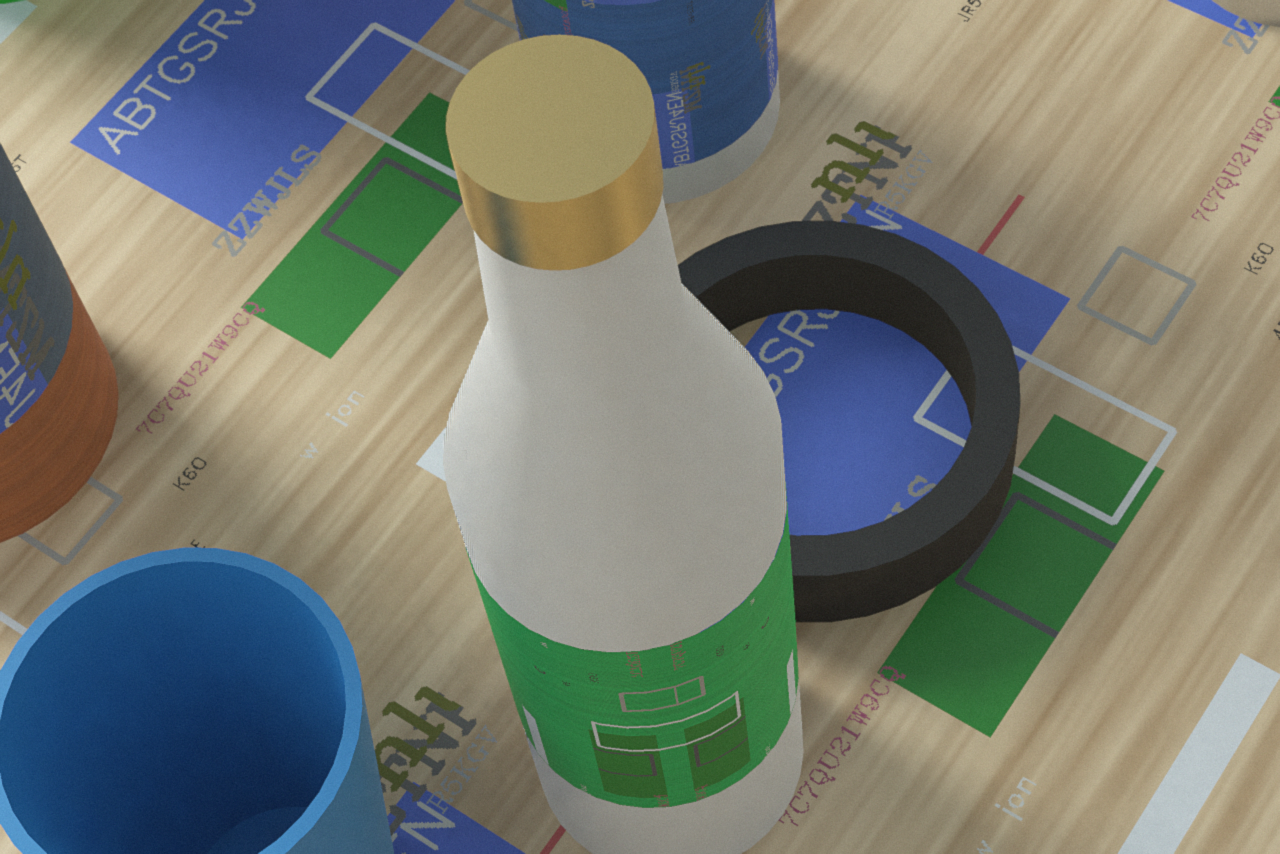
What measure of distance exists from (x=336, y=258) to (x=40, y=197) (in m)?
0.084

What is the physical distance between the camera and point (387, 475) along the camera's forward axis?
58.6cm

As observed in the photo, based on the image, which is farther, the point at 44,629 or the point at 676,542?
the point at 44,629

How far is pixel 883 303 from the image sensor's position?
58.9cm

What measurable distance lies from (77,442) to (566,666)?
0.626ft

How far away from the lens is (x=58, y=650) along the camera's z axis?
0.461 meters

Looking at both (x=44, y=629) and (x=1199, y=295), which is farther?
(x=1199, y=295)

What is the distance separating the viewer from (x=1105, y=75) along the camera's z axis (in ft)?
2.062

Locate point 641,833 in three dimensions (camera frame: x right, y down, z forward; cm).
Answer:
(0.0, 8.5, 50.8)

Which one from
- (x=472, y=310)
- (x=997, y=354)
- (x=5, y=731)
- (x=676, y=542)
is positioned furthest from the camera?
(x=472, y=310)

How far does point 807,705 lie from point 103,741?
0.158 meters

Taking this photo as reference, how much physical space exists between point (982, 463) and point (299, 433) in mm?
168

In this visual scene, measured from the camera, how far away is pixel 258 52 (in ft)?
2.155

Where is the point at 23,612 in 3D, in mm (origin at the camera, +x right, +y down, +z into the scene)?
(-147, 44, 575)

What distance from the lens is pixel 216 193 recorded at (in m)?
0.634

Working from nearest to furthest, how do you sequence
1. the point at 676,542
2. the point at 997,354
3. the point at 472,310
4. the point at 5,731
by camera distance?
the point at 676,542
the point at 5,731
the point at 997,354
the point at 472,310

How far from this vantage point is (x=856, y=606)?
551 millimetres

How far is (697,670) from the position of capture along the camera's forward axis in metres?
0.443

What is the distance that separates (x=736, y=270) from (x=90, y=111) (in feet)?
0.630

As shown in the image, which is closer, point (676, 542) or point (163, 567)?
point (676, 542)

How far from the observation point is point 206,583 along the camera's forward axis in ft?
1.529

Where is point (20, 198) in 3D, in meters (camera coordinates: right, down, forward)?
(-0.138, -0.051, 0.537)
